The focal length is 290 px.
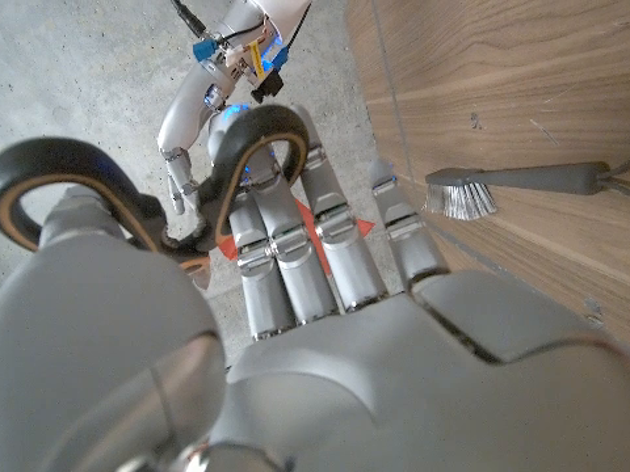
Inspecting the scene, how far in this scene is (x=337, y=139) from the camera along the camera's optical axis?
88.6 cm

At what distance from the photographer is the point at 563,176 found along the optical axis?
289 mm

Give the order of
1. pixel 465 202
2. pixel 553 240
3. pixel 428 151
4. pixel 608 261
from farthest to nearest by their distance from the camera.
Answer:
pixel 428 151, pixel 465 202, pixel 553 240, pixel 608 261

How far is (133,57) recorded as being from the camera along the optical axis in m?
0.760

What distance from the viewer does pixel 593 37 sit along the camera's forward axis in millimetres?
247

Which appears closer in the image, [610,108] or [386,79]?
[610,108]

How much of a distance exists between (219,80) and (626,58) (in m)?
0.338

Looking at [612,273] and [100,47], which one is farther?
[100,47]

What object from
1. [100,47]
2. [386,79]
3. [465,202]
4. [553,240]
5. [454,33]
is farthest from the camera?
[100,47]

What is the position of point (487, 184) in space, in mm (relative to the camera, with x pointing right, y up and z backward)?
(217, 61, -406)

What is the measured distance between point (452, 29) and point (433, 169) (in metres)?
0.225

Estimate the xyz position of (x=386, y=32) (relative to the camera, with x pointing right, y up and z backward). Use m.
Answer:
(0.129, 0.351, -0.577)

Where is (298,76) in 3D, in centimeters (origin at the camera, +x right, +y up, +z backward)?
(-5.2, 40.7, -82.2)

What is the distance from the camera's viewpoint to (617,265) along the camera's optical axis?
0.291 meters

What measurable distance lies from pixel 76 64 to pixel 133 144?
229 mm

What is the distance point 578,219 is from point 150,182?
953 mm

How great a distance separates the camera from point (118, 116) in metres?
0.795

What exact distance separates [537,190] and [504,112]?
88 millimetres

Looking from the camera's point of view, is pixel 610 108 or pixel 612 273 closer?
pixel 610 108

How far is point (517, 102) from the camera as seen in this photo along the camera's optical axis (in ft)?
1.098

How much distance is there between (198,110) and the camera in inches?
12.69

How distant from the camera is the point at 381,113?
2.463 feet

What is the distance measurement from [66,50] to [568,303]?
3.796 feet
